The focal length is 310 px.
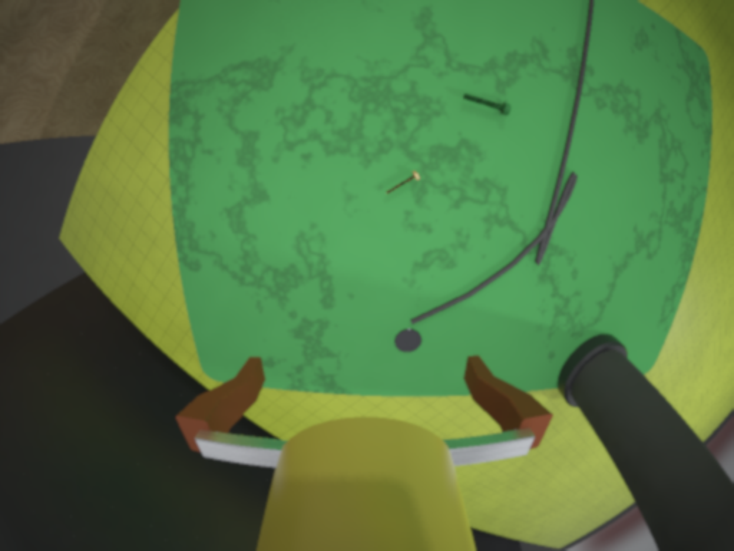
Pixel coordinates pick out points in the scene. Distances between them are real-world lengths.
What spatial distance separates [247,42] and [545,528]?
3.021 ft

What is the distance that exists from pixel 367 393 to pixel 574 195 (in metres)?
0.257

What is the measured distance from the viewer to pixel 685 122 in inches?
6.97

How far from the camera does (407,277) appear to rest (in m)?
0.243

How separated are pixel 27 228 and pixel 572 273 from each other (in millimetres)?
2021

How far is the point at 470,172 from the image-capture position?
21.3 cm

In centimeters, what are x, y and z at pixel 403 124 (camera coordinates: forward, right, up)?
(20.2, 2.6, 10.6)

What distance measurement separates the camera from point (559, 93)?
18.6cm

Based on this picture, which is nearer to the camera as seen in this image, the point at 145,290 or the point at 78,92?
the point at 145,290

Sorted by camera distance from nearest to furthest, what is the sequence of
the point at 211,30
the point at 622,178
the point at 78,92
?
1. the point at 211,30
2. the point at 622,178
3. the point at 78,92

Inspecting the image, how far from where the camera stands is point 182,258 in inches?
9.41

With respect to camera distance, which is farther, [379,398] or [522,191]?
[379,398]

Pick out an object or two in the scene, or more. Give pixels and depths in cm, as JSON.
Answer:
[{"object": "bolt", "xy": [403, 182], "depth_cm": 21.3}, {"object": "coin", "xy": [407, 340], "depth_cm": 26.1}]

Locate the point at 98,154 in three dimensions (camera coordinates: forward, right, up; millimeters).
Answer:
(204, -252, 114)

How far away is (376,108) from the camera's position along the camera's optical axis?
0.649 feet

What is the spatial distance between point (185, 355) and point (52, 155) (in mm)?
1410

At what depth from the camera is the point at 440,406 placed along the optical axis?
295 mm

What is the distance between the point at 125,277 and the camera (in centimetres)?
24.8
